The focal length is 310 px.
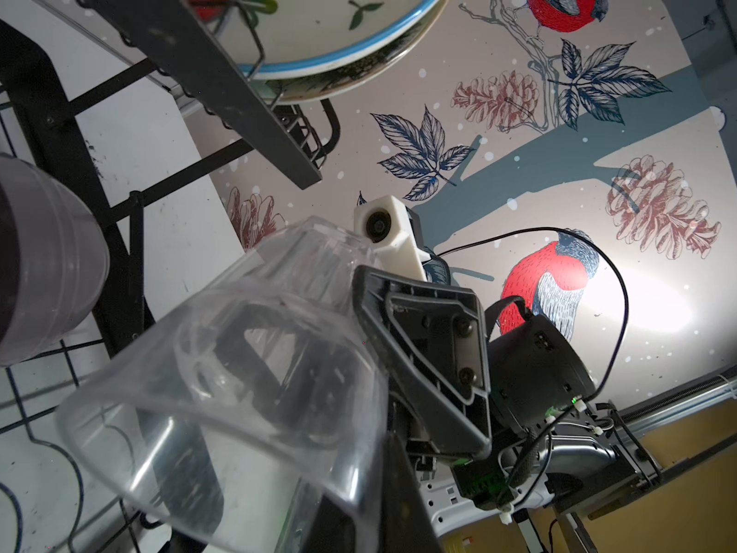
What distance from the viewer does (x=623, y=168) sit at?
619 millimetres

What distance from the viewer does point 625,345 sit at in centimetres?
65.7

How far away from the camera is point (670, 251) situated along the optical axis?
0.631 m

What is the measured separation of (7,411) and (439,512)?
41.9 cm

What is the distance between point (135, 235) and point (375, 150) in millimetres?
505

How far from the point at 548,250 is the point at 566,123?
0.778 ft

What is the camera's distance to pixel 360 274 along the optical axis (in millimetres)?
99

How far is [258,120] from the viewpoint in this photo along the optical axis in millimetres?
139

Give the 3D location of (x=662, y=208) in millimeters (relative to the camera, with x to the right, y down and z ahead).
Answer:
(589, -128, 622)

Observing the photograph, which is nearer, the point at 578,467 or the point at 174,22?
the point at 174,22

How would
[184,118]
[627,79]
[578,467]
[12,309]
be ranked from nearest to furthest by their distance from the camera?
1. [12,309]
2. [578,467]
3. [627,79]
4. [184,118]

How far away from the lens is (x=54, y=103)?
265 mm

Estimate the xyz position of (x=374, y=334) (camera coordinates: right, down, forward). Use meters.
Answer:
(0.002, 0.017, 0.098)

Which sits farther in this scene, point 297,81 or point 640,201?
point 640,201

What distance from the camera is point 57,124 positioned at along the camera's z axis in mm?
262

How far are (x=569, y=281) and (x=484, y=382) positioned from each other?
0.635m

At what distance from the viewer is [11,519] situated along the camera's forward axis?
190 mm
